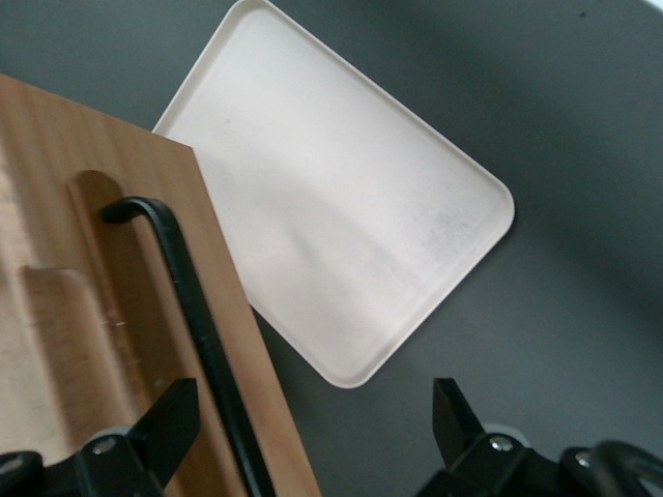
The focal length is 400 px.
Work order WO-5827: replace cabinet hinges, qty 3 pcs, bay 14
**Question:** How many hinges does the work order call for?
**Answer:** 3 pcs

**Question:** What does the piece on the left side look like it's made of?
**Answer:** Wood, light brown

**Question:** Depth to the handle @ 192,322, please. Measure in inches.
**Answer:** 7.4

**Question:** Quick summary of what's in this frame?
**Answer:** A white rounded-corner tray lies on a dark gray surface, partly covered by a wooden piece with a black bar handle, with black gripper parts along the bottom edge.

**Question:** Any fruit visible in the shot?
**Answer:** No, none visible

